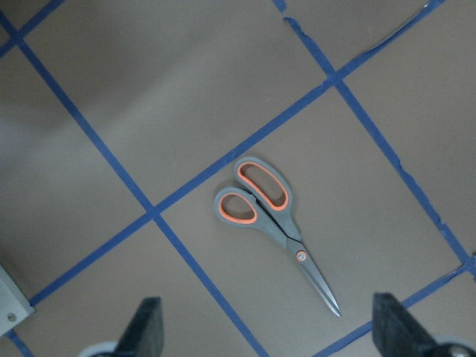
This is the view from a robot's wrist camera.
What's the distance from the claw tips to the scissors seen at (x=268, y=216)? Around 0.204 m.
